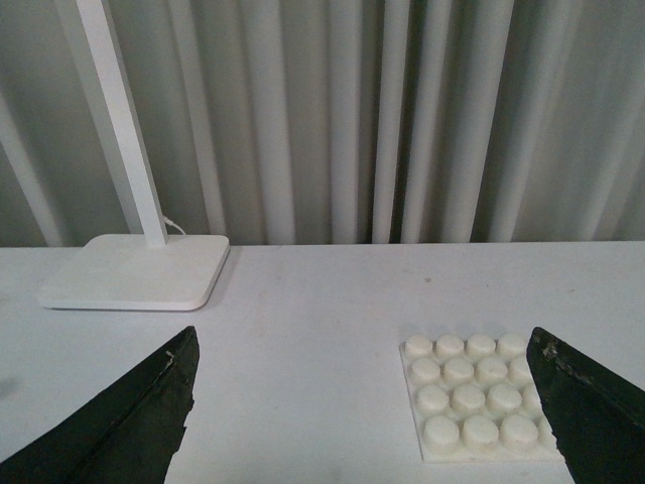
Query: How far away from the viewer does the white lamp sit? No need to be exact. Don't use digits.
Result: Fifty-one centimetres
